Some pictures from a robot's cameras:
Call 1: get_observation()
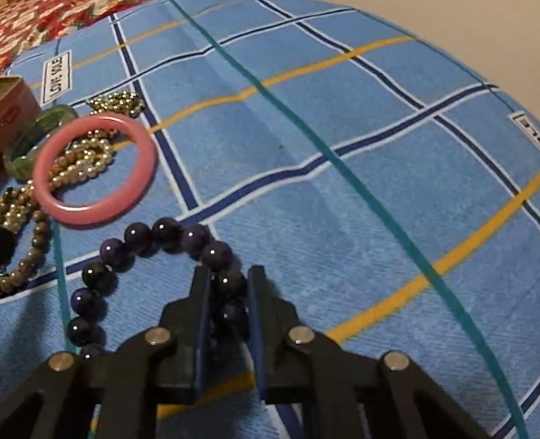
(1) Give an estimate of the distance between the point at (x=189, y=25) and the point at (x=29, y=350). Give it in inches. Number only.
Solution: 12.0
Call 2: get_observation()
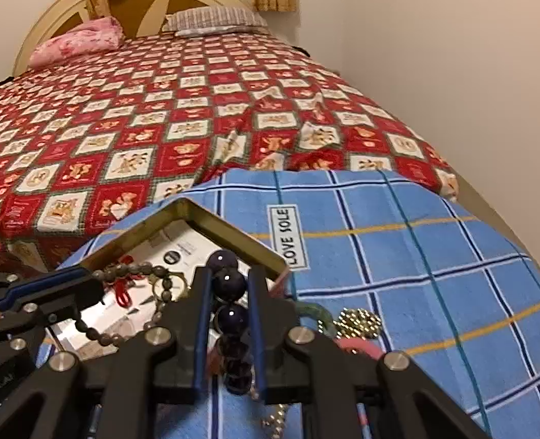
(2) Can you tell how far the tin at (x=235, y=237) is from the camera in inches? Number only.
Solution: 12.4
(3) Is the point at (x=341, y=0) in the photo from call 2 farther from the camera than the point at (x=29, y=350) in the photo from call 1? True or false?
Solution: True.
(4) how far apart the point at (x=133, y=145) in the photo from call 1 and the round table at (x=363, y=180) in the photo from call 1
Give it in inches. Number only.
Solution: 5.5
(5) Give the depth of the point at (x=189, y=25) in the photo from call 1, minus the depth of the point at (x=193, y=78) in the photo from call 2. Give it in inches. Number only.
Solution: -24.2
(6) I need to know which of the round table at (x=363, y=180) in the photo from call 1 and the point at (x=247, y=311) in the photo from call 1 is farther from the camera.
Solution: round table at (x=363, y=180) in the photo from call 1
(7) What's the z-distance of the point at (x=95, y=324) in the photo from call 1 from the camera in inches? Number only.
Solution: 4.6
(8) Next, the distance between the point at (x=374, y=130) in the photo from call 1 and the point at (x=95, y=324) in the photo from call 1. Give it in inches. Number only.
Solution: 6.9
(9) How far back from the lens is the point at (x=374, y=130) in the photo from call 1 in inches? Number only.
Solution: 6.7
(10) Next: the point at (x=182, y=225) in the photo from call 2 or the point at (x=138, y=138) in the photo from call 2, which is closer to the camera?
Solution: point at (x=182, y=225) in the photo from call 2
